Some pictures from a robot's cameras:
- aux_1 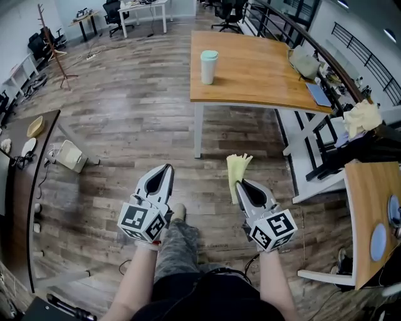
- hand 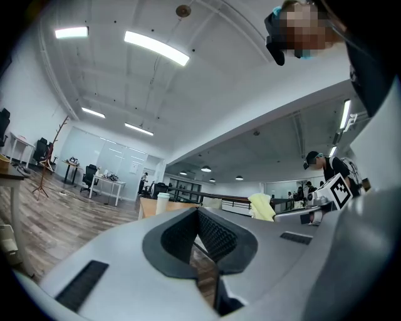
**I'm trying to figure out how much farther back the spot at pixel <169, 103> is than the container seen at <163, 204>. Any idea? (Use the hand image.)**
2.37m

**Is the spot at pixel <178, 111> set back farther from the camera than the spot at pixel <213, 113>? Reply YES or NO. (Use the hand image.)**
YES

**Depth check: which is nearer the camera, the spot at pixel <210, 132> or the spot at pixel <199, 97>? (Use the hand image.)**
the spot at pixel <210, 132>

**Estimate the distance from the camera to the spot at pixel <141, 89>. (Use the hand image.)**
2.47m

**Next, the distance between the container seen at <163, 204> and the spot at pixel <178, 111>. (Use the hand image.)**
3.50m

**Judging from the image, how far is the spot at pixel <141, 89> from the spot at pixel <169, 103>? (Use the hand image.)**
1.11m

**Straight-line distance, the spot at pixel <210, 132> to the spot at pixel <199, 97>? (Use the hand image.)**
1.37m

